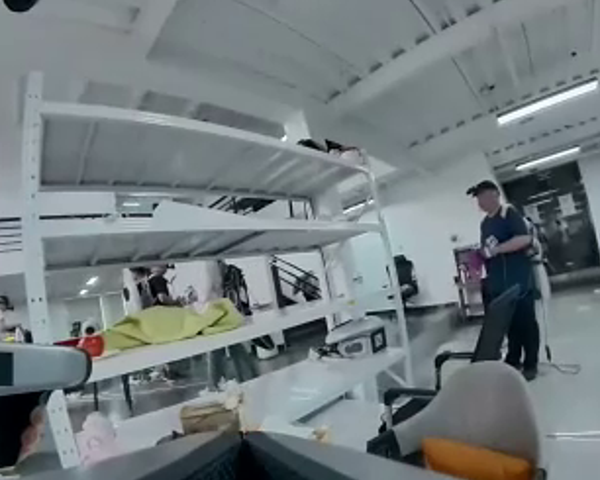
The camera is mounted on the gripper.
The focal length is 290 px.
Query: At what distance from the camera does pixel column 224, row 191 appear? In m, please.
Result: 1.90
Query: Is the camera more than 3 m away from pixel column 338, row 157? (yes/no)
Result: no
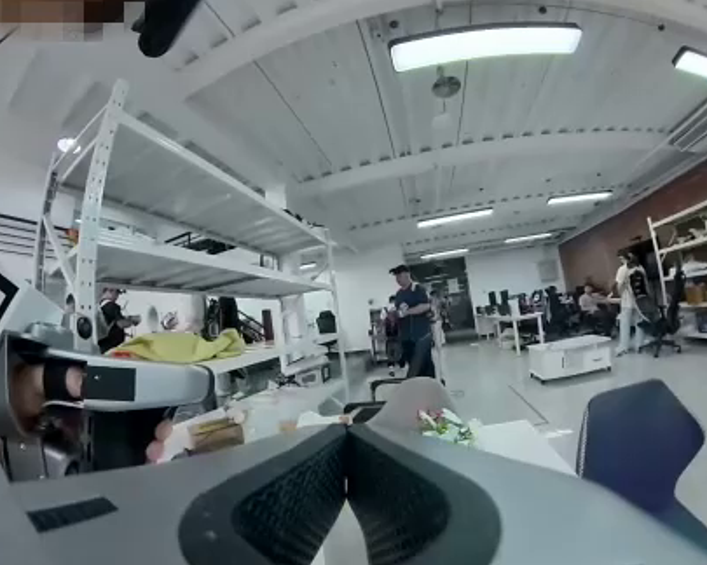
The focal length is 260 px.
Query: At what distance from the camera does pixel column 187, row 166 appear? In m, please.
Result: 0.98
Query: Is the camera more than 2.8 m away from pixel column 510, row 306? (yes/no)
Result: yes
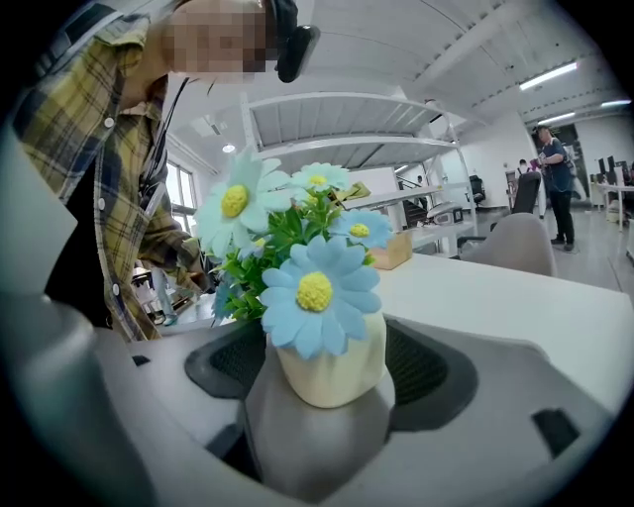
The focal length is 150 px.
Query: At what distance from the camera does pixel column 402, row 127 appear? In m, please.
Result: 1.38
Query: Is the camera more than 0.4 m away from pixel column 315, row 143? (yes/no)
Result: yes
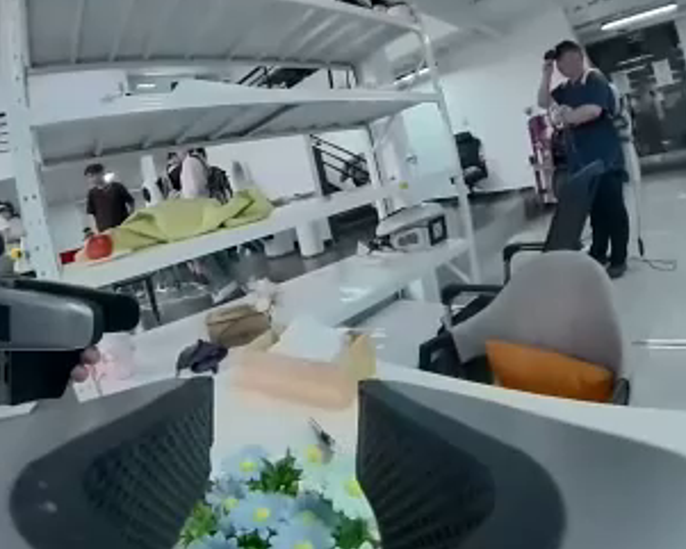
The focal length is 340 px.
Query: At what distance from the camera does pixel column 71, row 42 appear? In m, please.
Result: 0.84
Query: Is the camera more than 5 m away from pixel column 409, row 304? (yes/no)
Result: no
